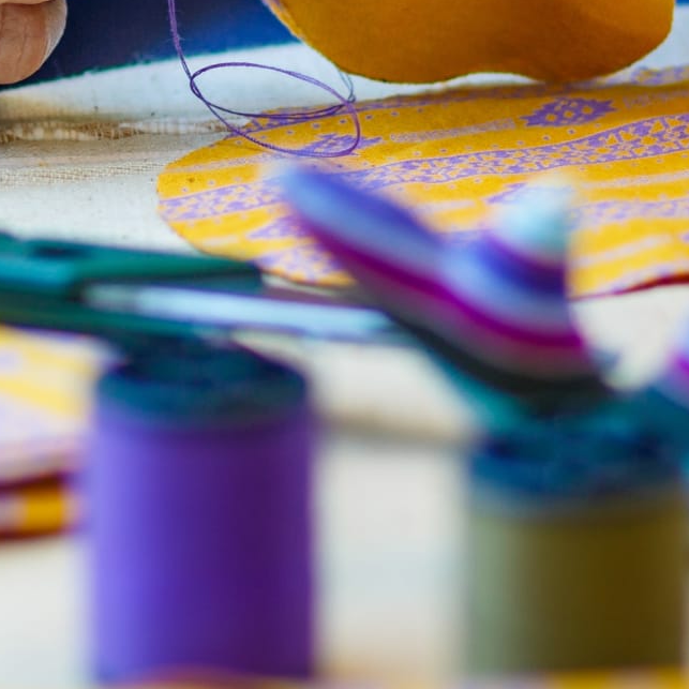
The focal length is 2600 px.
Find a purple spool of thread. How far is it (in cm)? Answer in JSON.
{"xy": [201, 515], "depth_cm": 40.3}
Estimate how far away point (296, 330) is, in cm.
49.3
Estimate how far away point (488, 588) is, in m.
0.40
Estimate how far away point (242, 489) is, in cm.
40.3
